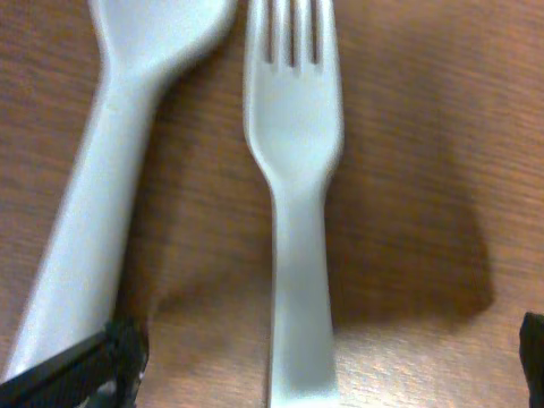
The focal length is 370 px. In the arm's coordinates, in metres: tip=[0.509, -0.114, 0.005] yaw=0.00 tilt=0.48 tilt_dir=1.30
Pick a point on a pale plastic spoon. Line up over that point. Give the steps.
Pale plastic spoon: at (156, 33)
Going straight down, the gripper lands at: (320, 333)
Error right in the picture ≈ -0.042 m
Error up in the picture ≈ 0.078 m
Picture right, in the arm's axes = (cos(yaw), sin(yaw)) = (cos(0.00), sin(0.00)) = (1.000, 0.000)
Picture up, in the arm's axes = (-sin(yaw), cos(yaw)) = (0.000, 1.000)
Move = error right · picture right + error up · picture up = -0.042 · (1.000, 0.000) + 0.078 · (0.000, 1.000) = (-0.042, 0.078) m
New position = tip + move = (0.509, -0.114) + (-0.042, 0.078) = (0.467, -0.036) m
Length of the move = √((-0.042)² + 0.078²) = 0.089 m
Lined up to begin with (within 0.02 m)? 0.089 ≥ 0.02, so no
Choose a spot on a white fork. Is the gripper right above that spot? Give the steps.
White fork: at (292, 94)
Going straight down, the gripper lands at: (320, 333)
Error right in the picture ≈ -0.008 m
Error up in the picture ≈ 0.064 m
Picture right, in the arm's axes = (cos(yaw), sin(yaw)) = (cos(0.00), sin(0.00)) = (1.000, 0.000)
Picture up, in the arm's axes = (-sin(yaw), cos(yaw)) = (0.000, 1.000)
Move = error right · picture right + error up · picture up = -0.008 · (1.000, 0.000) + 0.064 · (0.000, 1.000) = (-0.008, 0.064) m
New position = tip + move = (0.509, -0.114) + (-0.008, 0.064) = (0.501, -0.050) m
Length of the move = √((-0.008)² + 0.064²) = 0.064 m
Lined up (within 0.02 m)? 0.064 ≥ 0.02, so no
